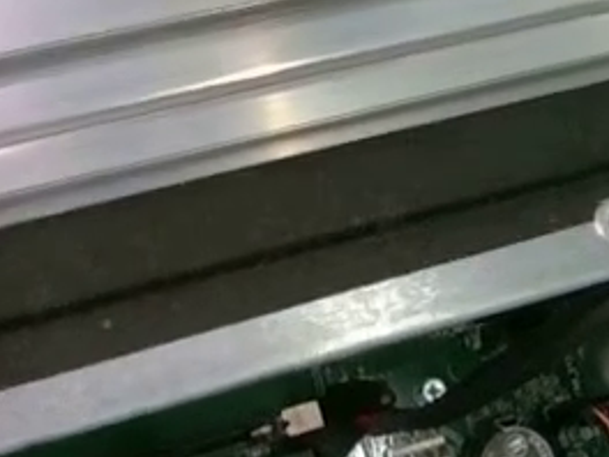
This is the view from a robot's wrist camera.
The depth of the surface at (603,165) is 9 cm.
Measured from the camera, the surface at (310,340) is 8 cm away.
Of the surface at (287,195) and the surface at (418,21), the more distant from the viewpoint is the surface at (418,21).
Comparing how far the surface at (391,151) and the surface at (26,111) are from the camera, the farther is the surface at (26,111).
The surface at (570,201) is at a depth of 9 cm.
